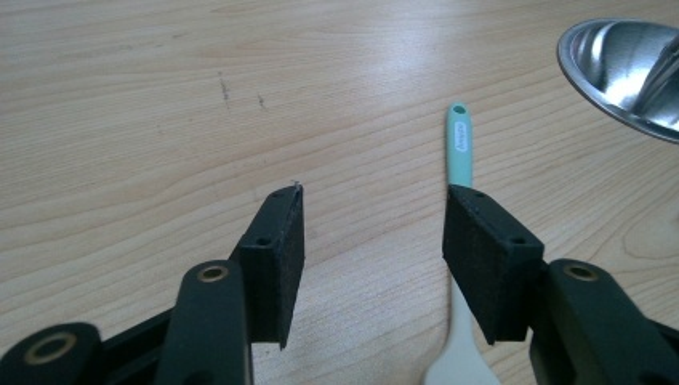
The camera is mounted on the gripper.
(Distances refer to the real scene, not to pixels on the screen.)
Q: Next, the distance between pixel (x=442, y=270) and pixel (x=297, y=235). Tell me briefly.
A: They're about 3.9 inches apart.
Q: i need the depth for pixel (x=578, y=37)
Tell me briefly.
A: Looks like 10.8 inches.
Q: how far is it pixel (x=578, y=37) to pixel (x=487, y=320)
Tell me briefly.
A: 11.5 inches or so.
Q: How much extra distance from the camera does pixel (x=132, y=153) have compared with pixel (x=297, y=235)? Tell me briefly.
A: By about 4.2 inches.
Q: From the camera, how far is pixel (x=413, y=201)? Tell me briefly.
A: That's 7.4 inches.
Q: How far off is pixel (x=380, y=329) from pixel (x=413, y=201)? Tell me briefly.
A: About 2.7 inches, straight-line.
